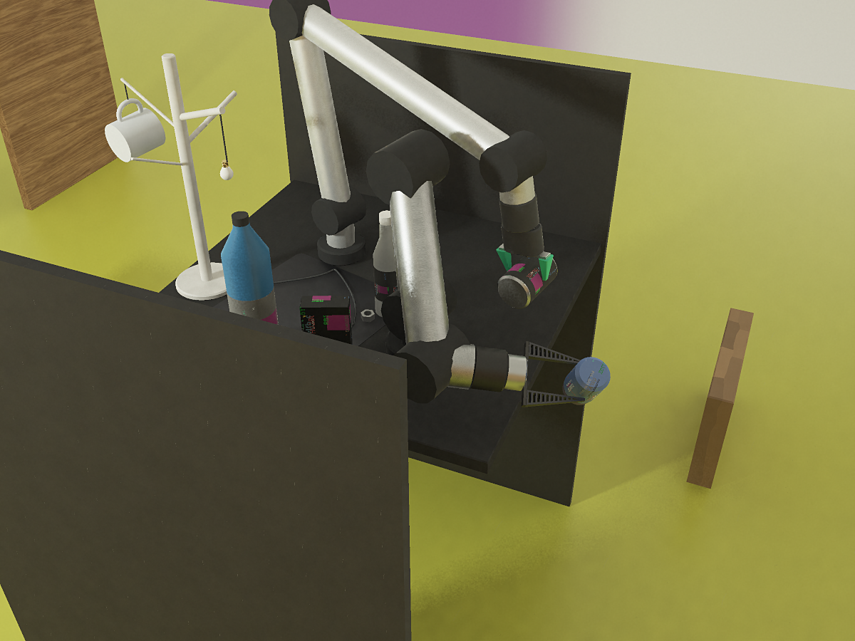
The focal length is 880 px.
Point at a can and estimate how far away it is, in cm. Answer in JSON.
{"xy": [524, 282], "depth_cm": 165.6}
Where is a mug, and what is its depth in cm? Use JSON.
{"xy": [134, 132], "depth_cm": 182.4}
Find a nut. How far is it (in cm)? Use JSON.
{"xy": [368, 315], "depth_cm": 183.8}
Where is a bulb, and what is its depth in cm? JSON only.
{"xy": [226, 171], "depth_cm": 170.3}
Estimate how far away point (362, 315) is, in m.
1.84
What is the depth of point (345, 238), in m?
2.00
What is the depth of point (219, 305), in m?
1.89
